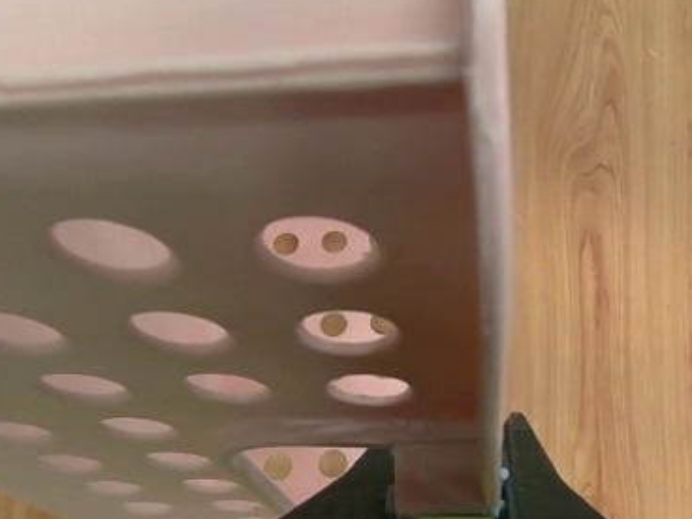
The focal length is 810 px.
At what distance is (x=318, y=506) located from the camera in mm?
99

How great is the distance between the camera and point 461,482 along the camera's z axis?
0.11m

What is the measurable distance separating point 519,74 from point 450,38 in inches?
14.73

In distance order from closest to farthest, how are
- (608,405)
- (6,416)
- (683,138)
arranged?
(6,416) < (608,405) < (683,138)

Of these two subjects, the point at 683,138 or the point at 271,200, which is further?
the point at 683,138

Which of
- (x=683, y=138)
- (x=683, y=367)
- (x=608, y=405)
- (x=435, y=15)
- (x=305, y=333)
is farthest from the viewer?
(x=683, y=138)

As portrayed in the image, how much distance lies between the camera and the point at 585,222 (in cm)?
40.7

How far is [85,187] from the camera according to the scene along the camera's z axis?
6.6cm

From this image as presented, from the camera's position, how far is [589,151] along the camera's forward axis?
420 millimetres

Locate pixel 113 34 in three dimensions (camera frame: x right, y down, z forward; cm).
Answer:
(-1.4, -1.4, 5.7)

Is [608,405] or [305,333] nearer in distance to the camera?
[305,333]

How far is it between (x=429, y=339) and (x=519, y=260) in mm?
308

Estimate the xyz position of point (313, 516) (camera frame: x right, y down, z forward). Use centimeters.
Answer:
(-0.4, 3.0, 9.6)

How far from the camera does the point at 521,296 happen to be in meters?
0.38

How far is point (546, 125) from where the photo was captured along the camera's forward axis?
40.9 centimetres

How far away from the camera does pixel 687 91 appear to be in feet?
1.55

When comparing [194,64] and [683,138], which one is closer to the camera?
[194,64]

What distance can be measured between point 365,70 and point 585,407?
1.172 ft

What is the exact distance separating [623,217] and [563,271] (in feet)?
0.19

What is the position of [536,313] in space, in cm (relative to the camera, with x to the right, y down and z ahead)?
(9.1, 2.5, 37.8)

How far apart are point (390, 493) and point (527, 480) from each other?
0.02 m

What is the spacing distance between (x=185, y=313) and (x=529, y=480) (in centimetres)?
5.1

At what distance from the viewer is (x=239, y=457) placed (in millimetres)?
137
